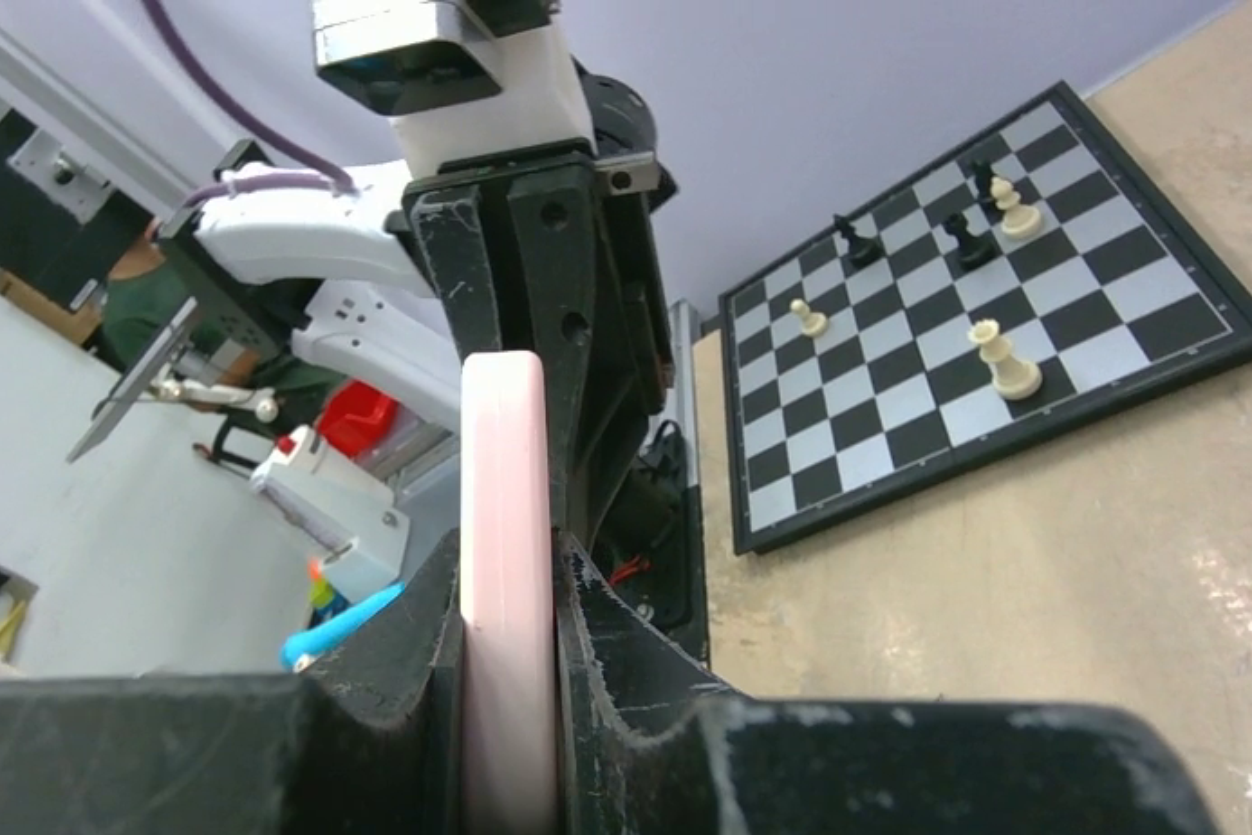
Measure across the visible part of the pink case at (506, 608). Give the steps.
Physical span ≈ 1.1 cm
Opposite edges: (461, 610), (552, 608)
Apparent span = √((552 − 461)² + (610 − 608)²) = 91 px
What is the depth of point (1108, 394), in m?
0.424
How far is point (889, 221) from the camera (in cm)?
65.0
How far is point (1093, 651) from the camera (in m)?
0.377
